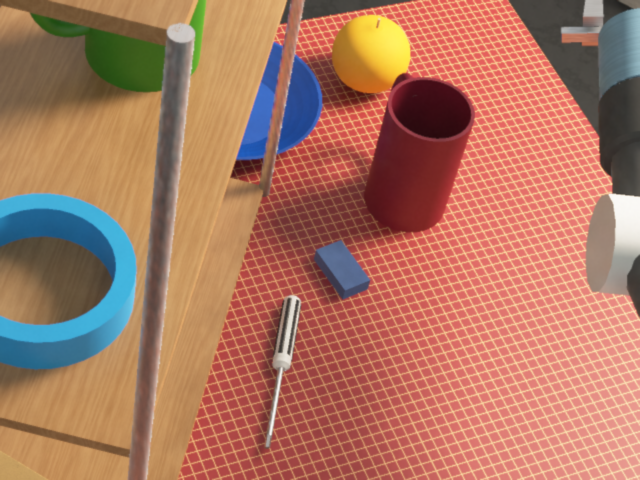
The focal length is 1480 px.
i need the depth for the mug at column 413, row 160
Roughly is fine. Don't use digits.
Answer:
One thousand one hundred sixty-five millimetres.
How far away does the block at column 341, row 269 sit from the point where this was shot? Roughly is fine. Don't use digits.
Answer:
One thousand one hundred eighty-one millimetres.
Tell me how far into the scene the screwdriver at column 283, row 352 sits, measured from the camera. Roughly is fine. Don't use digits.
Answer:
One thousand one hundred twenty millimetres.
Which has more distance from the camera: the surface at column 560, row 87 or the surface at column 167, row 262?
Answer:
The surface at column 560, row 87.
